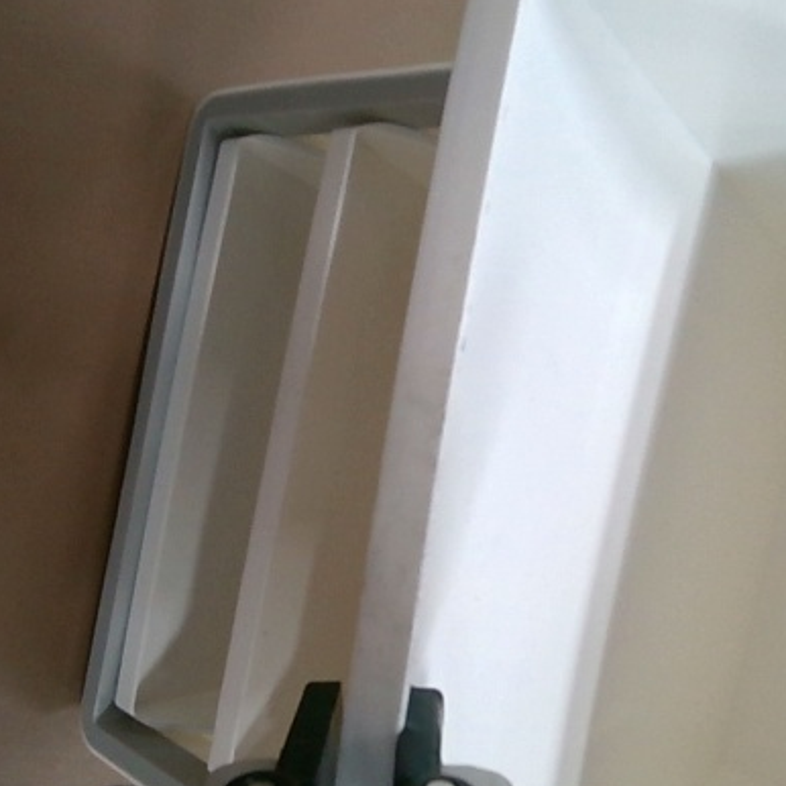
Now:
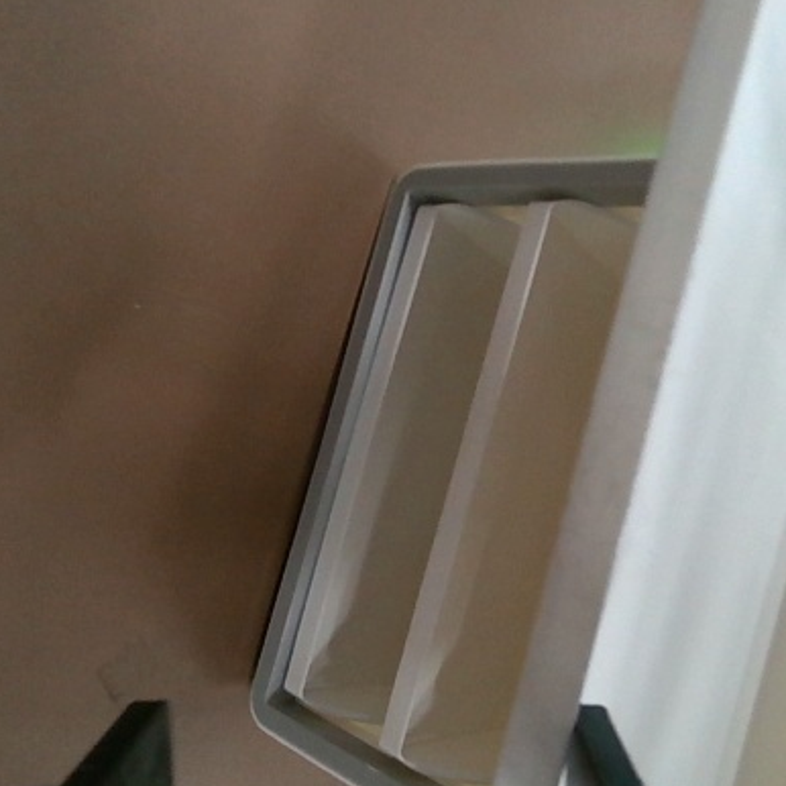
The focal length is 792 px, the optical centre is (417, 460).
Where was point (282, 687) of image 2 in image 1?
[112, 705]
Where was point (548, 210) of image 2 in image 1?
[353, 138]
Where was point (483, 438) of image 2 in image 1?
[300, 412]
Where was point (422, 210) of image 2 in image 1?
[225, 145]
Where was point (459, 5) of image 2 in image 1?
out of view
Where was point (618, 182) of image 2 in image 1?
[425, 96]
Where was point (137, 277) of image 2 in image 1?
out of view
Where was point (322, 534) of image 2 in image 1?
[143, 531]
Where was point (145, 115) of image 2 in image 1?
out of view
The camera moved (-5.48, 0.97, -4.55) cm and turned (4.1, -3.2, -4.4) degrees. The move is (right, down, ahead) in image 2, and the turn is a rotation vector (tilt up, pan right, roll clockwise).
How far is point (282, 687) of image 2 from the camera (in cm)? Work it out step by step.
In image 1: (112, 705)
Lens distortion: small
Without the rotation = (112, 705) rotated by (-4.1, 3.2, 4.4) degrees = (135, 740)
Shift in x = 135 - 282 = -147 px
Pixels from centre = 135 - 417 = -282 px
Depth = (focal length · move right - pixels from centre · move ahead) / shift = (792 · (-5.48) - (-282) · (-4.55)) / (-147) = (-4340.16 - 1283.1) / (-147) = -5623.26 / (-147) = 38.3 cm
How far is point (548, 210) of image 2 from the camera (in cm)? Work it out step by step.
In image 1: (353, 138)
Lens distortion: small
Without the rotation = (353, 138) rotated by (-4.1, 3.2, 4.4) degrees = (420, 201)
Shift in x = 420 - 548 = -128 px
Pixels from centre = 420 - 417 = 3 px
Depth = (focal length · move right - pixels from centre · move ahead) / shift = (792 · (-5.48) - 3 · (-4.55)) / (-128) = (-4340.16 - (-13.65)) / (-128) = -4326.51 / (-128) = 33.8 cm
